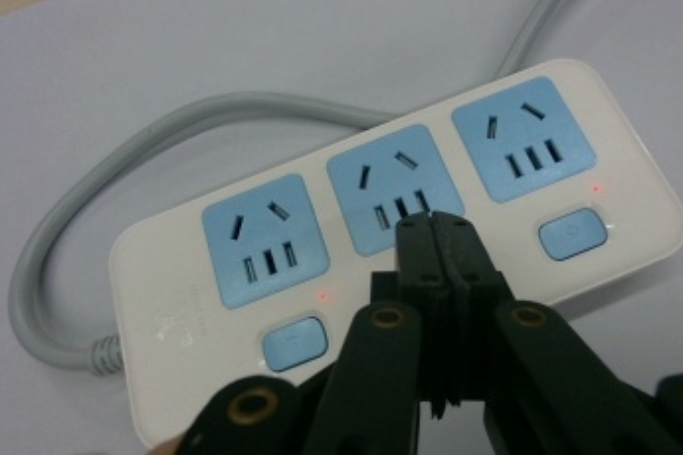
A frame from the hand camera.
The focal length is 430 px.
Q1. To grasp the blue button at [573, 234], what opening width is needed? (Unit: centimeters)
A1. Probably around 1.0 cm.

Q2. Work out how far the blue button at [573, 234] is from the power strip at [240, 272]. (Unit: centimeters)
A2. Roughly 9.7 cm.

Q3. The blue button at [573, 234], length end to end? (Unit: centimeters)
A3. It comes to about 1.8 cm.

